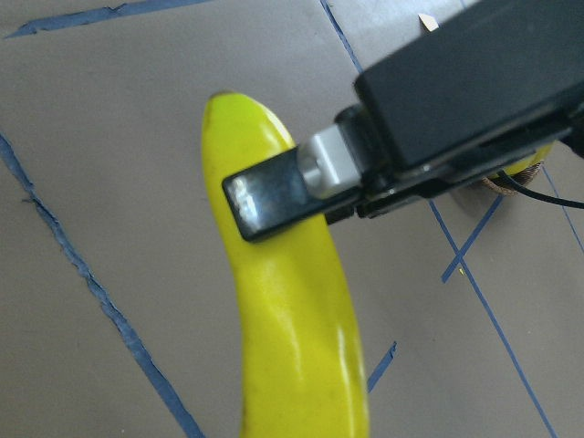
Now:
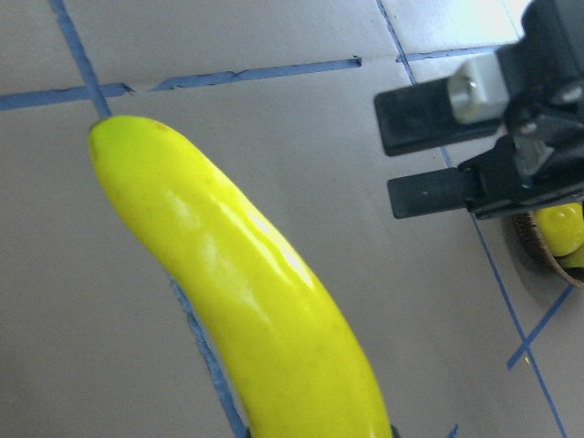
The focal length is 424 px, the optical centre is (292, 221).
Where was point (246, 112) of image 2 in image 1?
[131, 52]
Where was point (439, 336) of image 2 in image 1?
[371, 261]
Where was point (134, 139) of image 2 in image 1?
moved
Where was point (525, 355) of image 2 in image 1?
[459, 266]
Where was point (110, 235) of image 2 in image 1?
out of view
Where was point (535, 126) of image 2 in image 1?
moved
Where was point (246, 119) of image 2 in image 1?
[132, 59]
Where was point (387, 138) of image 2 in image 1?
moved
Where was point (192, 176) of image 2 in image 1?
moved
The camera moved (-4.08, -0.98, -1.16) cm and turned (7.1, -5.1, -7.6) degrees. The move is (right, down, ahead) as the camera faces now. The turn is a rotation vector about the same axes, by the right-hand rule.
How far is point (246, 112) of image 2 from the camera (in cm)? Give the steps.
In image 1: (131, 52)
Lens distortion: small
Without the rotation = (131, 52) rotated by (-7.1, 5.1, 7.6) degrees = (197, 98)
Shift in x = 197 - 246 = -49 px
Pixels from centre = 197 - 292 = -95 px
Depth = (focal length × move right - pixels from centre × move ahead) / shift = (424 × (-4.08) - (-95) × (-1.16)) / (-49) = (-1729.92 - 110.2) / (-49) = -1840.12 / (-49) = 37.6 cm
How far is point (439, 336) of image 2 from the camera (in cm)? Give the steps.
In image 1: (371, 261)
Lens distortion: small
Without the rotation = (371, 261) rotated by (-7.1, 5.1, 7.6) degrees = (403, 329)
Shift in x = 403 - 439 = -36 px
Pixels from centre = 403 - 292 = 111 px
Depth = (focal length × move right - pixels from centre × move ahead) / shift = (424 × (-4.08) - 111 × (-1.16)) / (-36) = (-1729.92 - (-128.76)) / (-36) = -1601.16 / (-36) = 44.5 cm
